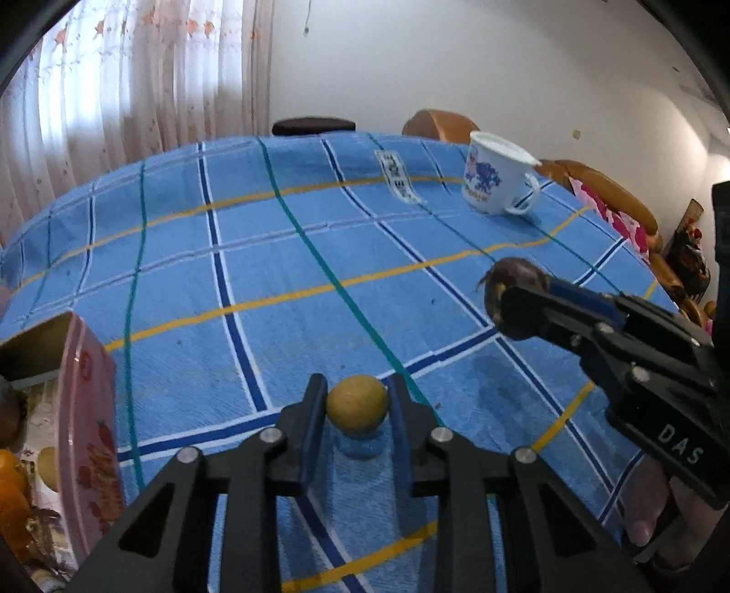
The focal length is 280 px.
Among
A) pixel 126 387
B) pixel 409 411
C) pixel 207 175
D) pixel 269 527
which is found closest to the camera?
pixel 269 527

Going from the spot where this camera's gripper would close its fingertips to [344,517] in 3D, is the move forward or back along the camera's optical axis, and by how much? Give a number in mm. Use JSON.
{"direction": "back", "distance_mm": 34}

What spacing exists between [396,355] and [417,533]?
99 millimetres

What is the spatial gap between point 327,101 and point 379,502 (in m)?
2.543

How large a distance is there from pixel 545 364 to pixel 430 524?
0.133 meters

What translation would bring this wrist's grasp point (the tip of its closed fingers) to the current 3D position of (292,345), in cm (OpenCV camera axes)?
(-3.7, -1.5, 2.6)

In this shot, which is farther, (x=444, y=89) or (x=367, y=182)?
(x=444, y=89)

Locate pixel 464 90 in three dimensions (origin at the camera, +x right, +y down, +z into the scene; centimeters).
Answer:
(89.8, -186.1, 165.9)

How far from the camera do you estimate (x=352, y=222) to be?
261mm

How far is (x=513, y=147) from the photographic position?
301 mm

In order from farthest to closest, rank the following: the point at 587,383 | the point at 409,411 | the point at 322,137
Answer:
the point at 322,137
the point at 587,383
the point at 409,411

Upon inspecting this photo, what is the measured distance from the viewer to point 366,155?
31.5 centimetres

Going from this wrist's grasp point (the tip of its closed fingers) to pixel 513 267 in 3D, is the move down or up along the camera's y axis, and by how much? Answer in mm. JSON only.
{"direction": "up", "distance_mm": 55}

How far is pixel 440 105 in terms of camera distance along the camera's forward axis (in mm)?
1799

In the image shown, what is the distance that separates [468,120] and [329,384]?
1577 millimetres

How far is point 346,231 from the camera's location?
248 mm

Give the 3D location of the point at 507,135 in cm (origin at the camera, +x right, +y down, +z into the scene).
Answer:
(136.3, -159.7, 188.4)

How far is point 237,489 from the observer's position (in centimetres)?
5.5

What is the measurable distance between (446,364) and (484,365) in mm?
26

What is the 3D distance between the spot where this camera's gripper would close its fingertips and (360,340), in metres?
0.039

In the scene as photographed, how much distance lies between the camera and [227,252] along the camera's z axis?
21.1 centimetres

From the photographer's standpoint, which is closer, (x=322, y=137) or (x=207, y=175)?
(x=207, y=175)

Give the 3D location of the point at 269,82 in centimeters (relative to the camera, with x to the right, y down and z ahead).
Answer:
(-72.4, -189.8, 163.8)

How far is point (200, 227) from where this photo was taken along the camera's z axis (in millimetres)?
232

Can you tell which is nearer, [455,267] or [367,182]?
[455,267]

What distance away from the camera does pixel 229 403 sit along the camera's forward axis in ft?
0.416

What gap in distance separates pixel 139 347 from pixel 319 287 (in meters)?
0.132
